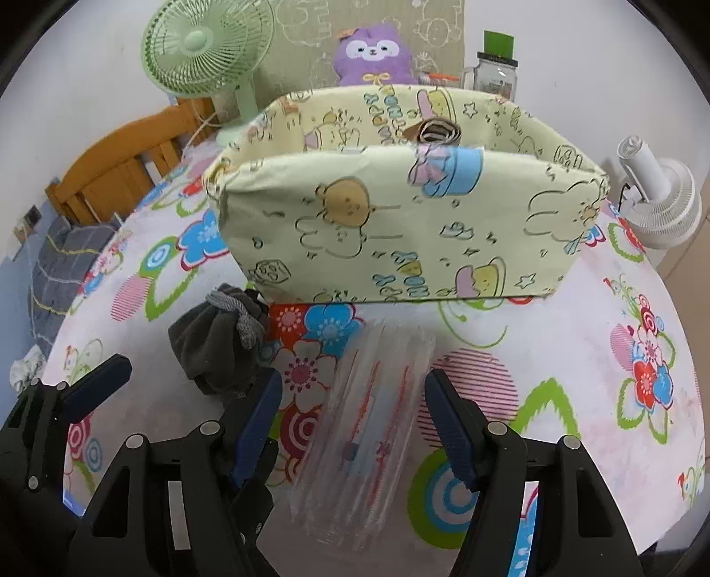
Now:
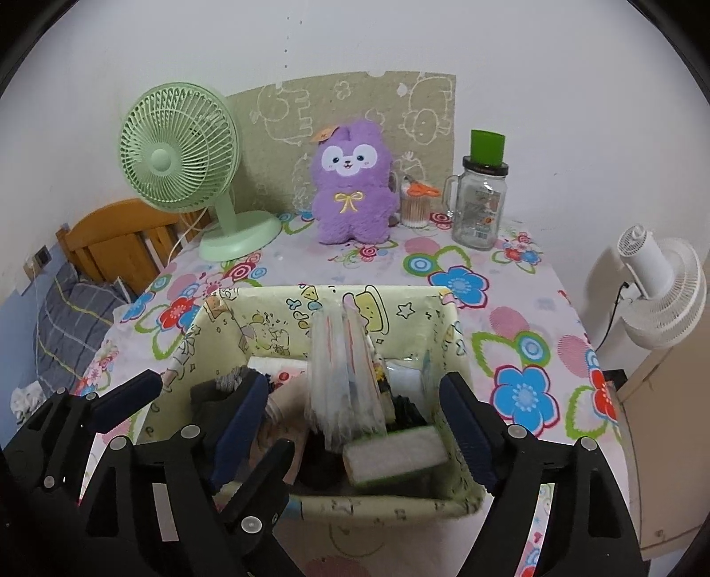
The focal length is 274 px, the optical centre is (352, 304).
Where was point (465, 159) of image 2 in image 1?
[479, 52]
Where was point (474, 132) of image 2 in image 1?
[486, 33]
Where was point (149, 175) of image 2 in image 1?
[180, 59]
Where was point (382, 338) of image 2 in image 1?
hidden
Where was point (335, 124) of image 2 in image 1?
[355, 26]
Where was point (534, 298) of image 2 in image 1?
hidden
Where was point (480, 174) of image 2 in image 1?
[494, 63]
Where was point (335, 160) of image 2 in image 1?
[360, 50]
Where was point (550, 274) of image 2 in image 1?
hidden
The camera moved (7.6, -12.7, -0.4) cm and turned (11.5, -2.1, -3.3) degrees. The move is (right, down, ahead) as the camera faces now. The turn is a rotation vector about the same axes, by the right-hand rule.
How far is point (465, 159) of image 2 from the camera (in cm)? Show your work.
In image 1: (479, 52)
Lens distortion: too large to triangulate
Depth by eye ≈ 33.6 cm
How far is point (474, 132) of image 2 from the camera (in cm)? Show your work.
In image 1: (486, 33)
Lens distortion: too large to triangulate
Depth by eye ≈ 30.2 cm
